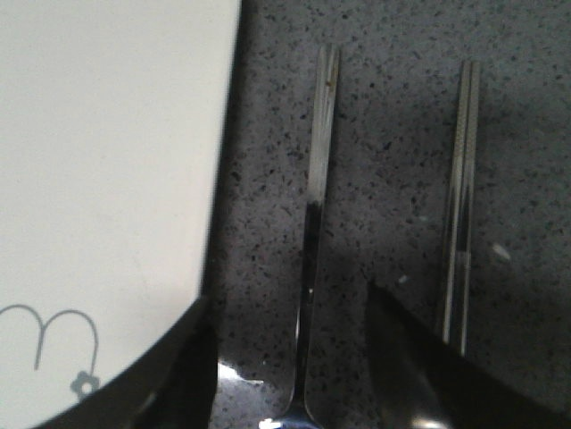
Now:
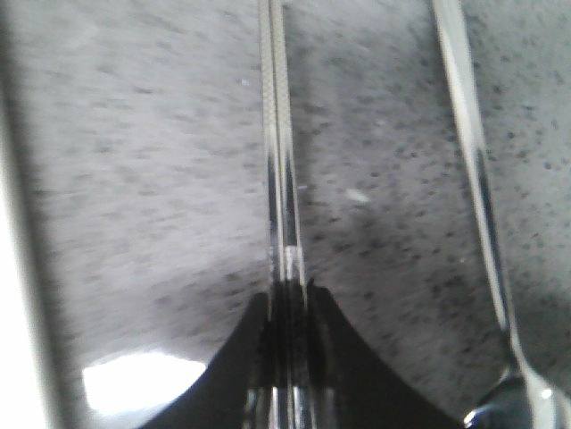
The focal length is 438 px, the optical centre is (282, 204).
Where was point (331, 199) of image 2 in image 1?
[478, 248]
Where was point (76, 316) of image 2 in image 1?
[235, 281]
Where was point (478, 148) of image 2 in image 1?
out of view
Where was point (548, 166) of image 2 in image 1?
out of view
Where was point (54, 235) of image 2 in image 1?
[236, 209]
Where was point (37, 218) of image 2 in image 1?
[226, 191]
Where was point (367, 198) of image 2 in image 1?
[510, 256]
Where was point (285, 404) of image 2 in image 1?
moved
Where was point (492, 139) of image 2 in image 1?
out of view
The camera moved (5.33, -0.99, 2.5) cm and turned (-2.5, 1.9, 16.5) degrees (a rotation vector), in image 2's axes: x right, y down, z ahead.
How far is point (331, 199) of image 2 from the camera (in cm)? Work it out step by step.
In image 1: (478, 248)
Lens distortion: small
With the camera's turn undone = (478, 248) rotated by (2.5, -1.9, -16.5) degrees = (462, 174)
Disparity in x = 462 - 331 = 131 px
Pixels from centre = 462 - 282 = 180 px
Depth = (focal length * move right - pixels from centre * move ahead) / disparity = (438 * 5.33 - 180 * 2.5) / 131 = (2334.54 - 450) / 131 = 1884.54 / 131 = 14.4 cm
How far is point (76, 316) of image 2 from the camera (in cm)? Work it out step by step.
In image 1: (235, 281)
Lens distortion: small
With the camera's turn undone = (235, 281) rotated by (2.5, -1.9, -16.5) degrees = (242, 274)
Disparity in x = 242 - 76 = 166 px
Pixels from centre = 242 - 282 = -40 px
Depth = (focal length * move right - pixels from centre * move ahead) / disparity = (438 * 5.33 - (-40) * 2.5) / 166 = (2334.54 - (-100)) / 166 = 2434.54 / 166 = 14.7 cm
